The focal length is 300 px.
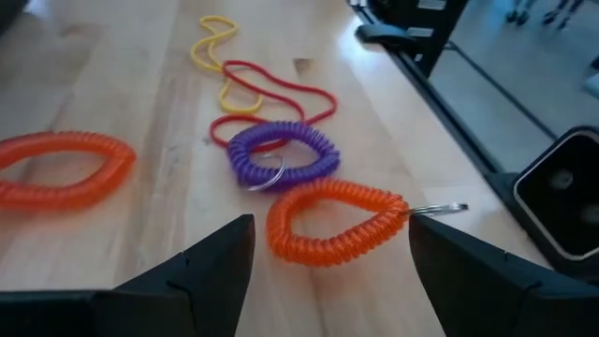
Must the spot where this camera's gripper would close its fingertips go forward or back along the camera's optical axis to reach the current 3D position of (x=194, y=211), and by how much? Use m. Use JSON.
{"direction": "forward", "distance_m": 0.023}

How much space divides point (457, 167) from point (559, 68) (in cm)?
314.9

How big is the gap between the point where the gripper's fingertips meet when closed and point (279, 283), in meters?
0.03

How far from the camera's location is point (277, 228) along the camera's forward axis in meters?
0.12

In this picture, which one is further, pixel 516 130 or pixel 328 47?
pixel 516 130

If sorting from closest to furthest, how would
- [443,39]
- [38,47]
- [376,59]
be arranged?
[38,47]
[376,59]
[443,39]

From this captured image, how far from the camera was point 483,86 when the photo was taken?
2060 mm

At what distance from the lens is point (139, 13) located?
0.867 ft

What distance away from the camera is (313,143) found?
0.16 meters

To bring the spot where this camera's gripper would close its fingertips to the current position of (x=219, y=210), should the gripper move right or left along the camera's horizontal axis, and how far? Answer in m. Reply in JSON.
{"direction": "left", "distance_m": 0.047}

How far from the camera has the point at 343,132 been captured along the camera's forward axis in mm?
186

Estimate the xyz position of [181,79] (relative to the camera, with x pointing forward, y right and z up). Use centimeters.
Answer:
(20.2, -8.1, 6.2)

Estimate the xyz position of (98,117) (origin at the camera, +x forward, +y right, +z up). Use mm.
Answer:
(166, -112, 30)

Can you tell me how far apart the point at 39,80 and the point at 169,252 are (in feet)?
0.50

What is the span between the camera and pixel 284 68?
0.754 ft

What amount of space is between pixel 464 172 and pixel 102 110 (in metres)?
0.21

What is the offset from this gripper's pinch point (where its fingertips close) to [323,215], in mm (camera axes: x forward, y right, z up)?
(30, 0, -1)

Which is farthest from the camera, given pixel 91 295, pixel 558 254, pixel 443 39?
pixel 443 39

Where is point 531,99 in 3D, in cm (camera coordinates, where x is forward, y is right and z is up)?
(201.4, 154.0, 48.4)

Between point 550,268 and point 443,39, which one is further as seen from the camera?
point 443,39

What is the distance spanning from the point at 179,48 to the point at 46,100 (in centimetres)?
9.6

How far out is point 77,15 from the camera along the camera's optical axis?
0.811ft

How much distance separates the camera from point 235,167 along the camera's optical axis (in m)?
0.15

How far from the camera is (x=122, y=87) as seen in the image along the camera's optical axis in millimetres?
188

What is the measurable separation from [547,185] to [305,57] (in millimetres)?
185

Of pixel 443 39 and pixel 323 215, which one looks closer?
pixel 323 215

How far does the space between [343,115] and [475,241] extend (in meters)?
0.13
